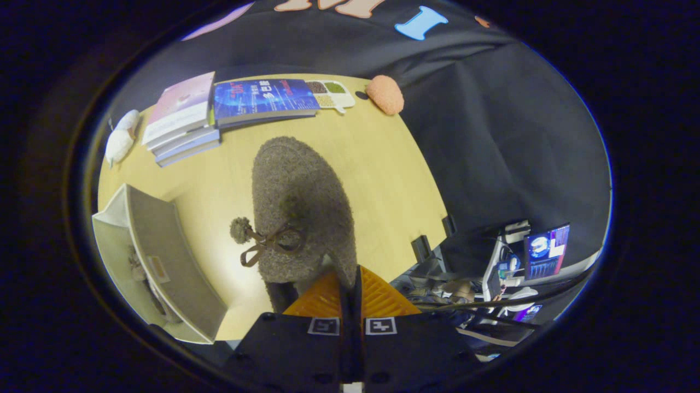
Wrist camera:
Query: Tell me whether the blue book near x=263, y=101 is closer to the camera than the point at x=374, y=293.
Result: No.
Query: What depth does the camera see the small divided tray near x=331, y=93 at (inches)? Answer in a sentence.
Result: The camera sees the small divided tray near x=331, y=93 at a depth of 18.9 inches.
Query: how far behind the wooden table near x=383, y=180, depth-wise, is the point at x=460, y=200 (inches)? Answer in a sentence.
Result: Depth-wise, the point at x=460, y=200 exceeds the wooden table near x=383, y=180 by 23.9 inches.
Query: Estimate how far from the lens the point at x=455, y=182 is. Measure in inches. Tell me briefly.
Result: The point at x=455, y=182 is at a depth of 41.0 inches.
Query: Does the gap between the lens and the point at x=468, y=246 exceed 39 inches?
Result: Yes.
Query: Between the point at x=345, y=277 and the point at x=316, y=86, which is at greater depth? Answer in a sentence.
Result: Measured from the camera, the farther of the point at x=345, y=277 and the point at x=316, y=86 is the point at x=316, y=86.
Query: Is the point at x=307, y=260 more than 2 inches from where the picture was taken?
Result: Yes.
